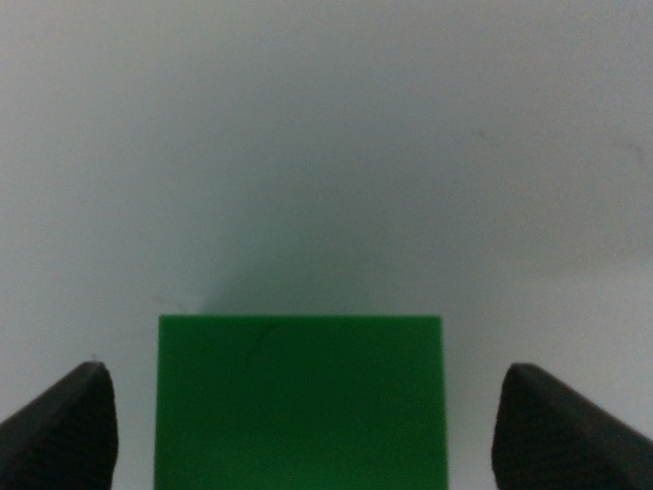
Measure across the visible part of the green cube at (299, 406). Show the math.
True span ≈ 5.6 cm
Opposite edges: (156, 406), (445, 406)
Apparent span = 445 - 156 = 289 px
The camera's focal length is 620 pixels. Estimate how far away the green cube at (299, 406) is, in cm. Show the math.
Depth = focal length * true span / apparent span = 620 * 5.6 / 289 = 12.0 cm
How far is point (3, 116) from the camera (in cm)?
15.8
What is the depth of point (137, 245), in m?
0.154
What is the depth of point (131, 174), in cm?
15.7
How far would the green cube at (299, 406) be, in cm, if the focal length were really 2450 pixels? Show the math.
Depth = focal length * true span / apparent span = 2450 * 5.6 / 289 = 47.5 cm
